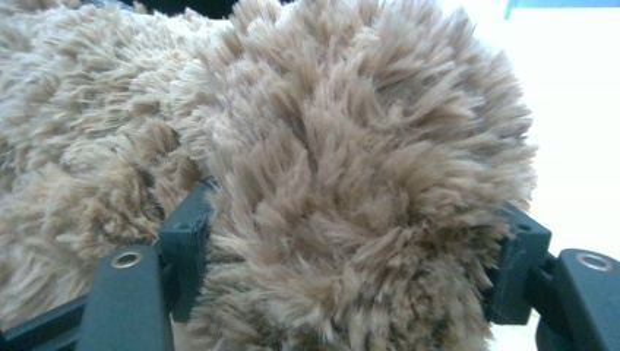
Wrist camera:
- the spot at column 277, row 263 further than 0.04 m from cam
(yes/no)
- Yes
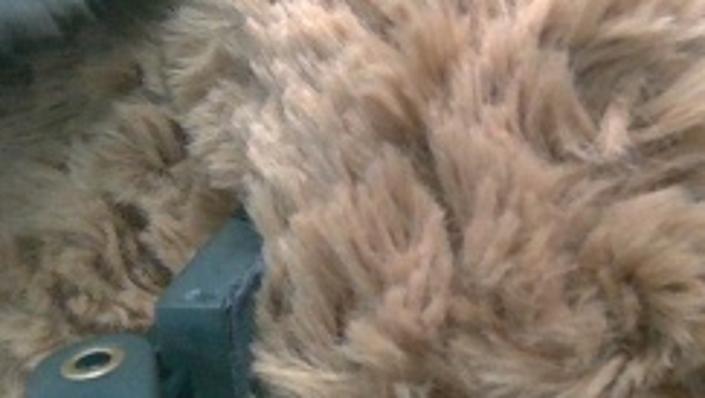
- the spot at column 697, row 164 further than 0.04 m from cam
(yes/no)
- Yes
